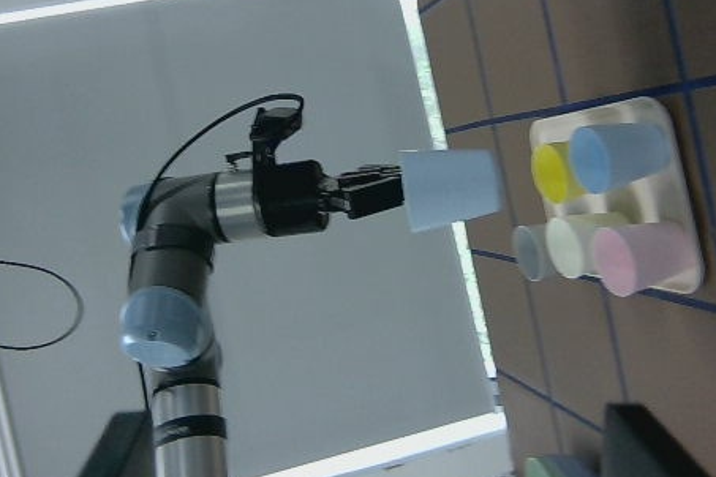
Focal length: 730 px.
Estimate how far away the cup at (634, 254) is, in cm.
75.3
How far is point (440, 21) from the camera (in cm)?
132.4
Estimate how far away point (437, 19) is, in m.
1.338
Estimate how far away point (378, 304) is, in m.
2.598
